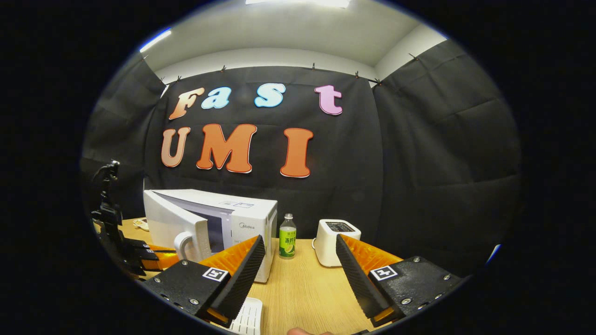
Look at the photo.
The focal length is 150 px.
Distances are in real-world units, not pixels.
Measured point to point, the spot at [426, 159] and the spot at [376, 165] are 336 millimeters apart.
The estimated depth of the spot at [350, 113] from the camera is 857 millimeters.
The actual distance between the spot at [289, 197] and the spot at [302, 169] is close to 182 millimeters.
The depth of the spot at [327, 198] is 785 millimeters.
